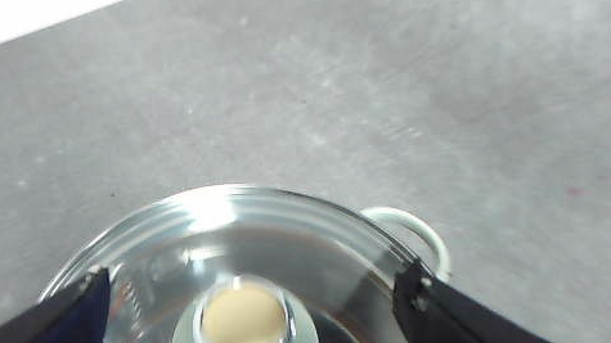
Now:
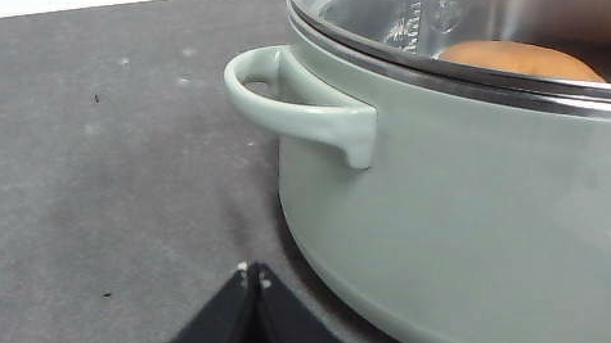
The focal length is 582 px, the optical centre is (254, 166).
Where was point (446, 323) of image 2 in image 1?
out of view
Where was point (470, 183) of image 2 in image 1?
out of view
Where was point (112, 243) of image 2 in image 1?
out of view
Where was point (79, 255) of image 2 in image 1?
out of view
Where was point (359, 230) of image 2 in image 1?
out of view
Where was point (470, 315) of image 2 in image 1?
out of view
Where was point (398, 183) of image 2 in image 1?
out of view
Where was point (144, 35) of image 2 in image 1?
out of view
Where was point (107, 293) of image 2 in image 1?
out of view
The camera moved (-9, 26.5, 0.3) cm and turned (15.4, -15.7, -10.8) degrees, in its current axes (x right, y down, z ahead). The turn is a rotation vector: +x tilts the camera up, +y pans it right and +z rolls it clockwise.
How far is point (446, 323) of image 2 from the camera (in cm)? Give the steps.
Same point in image 1: out of view, so can't triangulate
Estimated depth: about 22.4 cm
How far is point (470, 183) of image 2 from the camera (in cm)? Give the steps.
Same point in image 1: out of view, so can't triangulate
Estimated depth: about 19.0 cm
